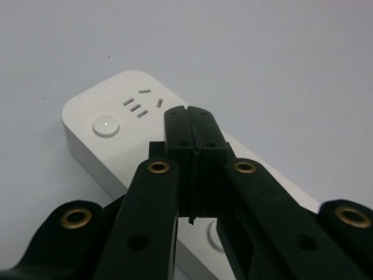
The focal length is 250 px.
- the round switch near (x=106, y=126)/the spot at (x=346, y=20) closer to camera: round switch near (x=106, y=126)
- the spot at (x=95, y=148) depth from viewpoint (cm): 13.2
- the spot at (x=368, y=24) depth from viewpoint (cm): 36.0
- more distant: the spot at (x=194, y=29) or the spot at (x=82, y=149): spot at (x=194, y=29)
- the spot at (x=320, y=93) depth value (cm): 24.9
